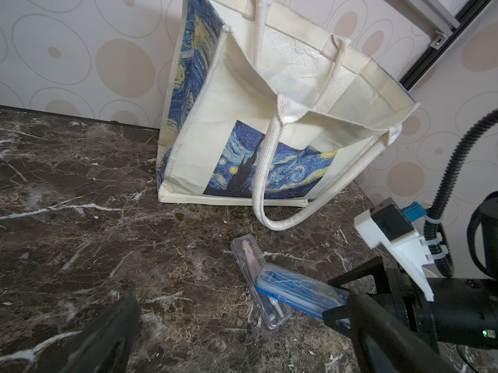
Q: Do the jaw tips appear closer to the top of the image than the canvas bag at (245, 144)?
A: No.
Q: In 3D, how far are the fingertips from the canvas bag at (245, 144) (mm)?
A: Distance is 212 millimetres.
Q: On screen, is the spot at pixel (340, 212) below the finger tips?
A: No.
